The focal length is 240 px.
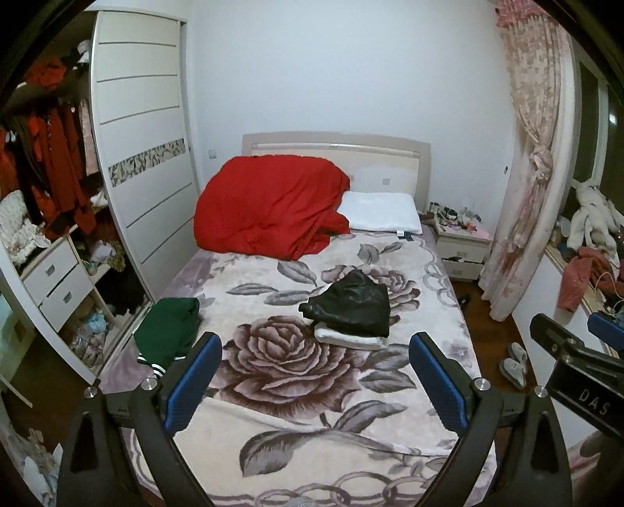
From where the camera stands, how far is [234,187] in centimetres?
128.6

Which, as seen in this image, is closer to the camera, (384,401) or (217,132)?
(384,401)

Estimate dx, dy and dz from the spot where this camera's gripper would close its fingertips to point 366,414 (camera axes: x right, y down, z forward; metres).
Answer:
(0.150, 0.380, 0.446)

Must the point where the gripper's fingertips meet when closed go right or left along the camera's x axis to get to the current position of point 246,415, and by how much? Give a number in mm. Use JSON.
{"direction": "left", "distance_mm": 191}

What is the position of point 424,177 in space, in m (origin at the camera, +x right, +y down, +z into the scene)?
(0.798, -0.648, 1.520)

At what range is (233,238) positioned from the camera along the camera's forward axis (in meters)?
1.23

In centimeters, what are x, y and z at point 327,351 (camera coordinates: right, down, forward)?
(4.5, 27.5, 75.9)

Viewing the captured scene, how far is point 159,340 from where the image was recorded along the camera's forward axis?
28.60 inches

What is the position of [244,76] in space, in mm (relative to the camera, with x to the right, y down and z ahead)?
(-496, -1378, 1275)

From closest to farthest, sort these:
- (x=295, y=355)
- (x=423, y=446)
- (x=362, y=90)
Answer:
1. (x=423, y=446)
2. (x=295, y=355)
3. (x=362, y=90)

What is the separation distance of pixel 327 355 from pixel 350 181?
123.8 cm

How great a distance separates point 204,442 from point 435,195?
6.525ft

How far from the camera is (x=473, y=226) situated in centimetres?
151.8

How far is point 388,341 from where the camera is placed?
0.79 m

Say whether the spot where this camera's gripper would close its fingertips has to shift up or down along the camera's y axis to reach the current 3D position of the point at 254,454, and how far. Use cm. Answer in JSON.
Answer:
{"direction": "down", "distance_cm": 46.1}

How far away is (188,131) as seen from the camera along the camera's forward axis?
1.52m

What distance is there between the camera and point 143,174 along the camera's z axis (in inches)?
47.71

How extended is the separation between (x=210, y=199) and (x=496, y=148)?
2130 mm

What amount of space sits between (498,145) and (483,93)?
437 mm

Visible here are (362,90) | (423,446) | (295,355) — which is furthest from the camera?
(362,90)

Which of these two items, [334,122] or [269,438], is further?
[334,122]

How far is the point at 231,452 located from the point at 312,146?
169.4cm

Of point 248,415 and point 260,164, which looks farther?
point 260,164

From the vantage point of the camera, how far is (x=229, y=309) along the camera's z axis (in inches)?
35.57

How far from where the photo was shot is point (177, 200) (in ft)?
5.25

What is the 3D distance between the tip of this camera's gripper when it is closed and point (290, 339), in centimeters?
70.1

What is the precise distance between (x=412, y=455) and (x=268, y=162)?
154.8cm
